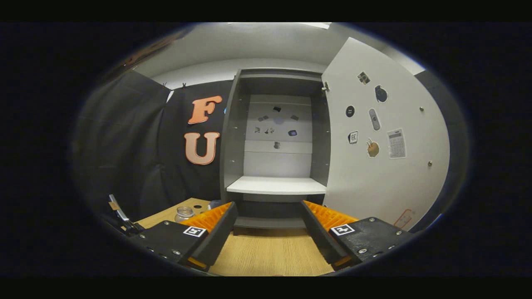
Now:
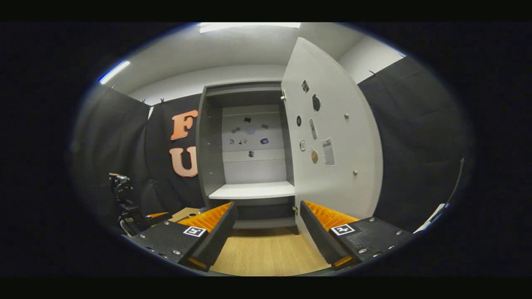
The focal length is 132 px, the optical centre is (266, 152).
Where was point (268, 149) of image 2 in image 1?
[295, 142]
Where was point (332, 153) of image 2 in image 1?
[403, 144]
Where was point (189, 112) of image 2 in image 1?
[212, 97]
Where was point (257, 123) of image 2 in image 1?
[286, 114]
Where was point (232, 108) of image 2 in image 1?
[261, 96]
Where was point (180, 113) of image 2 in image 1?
[202, 97]
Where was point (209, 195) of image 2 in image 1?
[227, 186]
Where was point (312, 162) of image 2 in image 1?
[367, 155]
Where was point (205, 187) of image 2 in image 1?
[224, 176]
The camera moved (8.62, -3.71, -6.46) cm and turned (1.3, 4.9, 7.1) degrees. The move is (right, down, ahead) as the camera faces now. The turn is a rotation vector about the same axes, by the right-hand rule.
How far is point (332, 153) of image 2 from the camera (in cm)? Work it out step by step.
Match in image 1: (403, 144)
Lens distortion: too large to triangulate
Depth by eye ≈ 20.9 cm
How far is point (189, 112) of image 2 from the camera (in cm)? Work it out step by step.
Match in image 1: (212, 97)
Lens distortion: too large to triangulate
Depth by eye ≈ 93.1 cm
